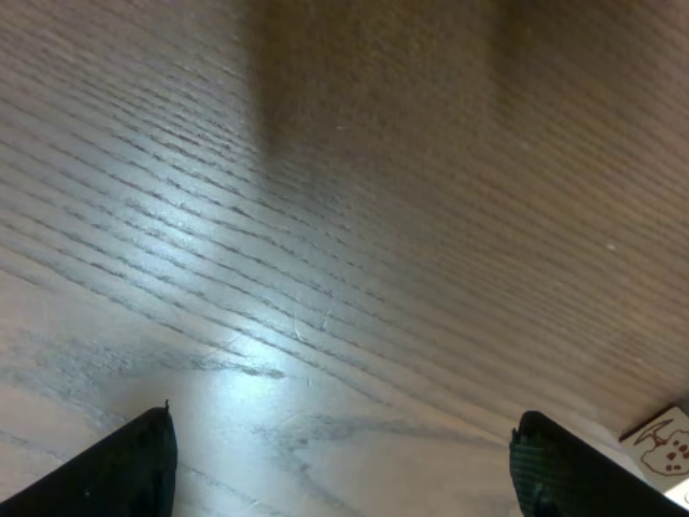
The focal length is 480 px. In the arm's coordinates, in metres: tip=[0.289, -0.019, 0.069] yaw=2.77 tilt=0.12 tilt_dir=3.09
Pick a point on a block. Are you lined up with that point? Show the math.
Block: at (686, 466)
Where the gripper would land: (316, 268)
Offset right in the picture: about 0.148 m
Offset up in the picture: about -0.082 m
Picture right, in the arm's axes = (cos(yaw), sin(yaw)) = (cos(2.77), sin(2.77)) = (-0.932, 0.363)
Picture up, in the arm's axes = (-sin(yaw), cos(yaw)) = (-0.363, -0.932)
Move = offset right * picture right + offset up * picture up = 0.148 * (-0.932, 0.363) + (-0.082) * (-0.363, -0.932) = (-0.108, 0.130) m
Goal = tip + move = (0.289, -0.019) + (-0.108, 0.130) = (0.181, 0.111) m
Distance to move = sqrt((-0.108)^2 + 0.130^2) = 0.169 m
Lined up (within 0.02 m)? 0.169 >= 0.02, so no
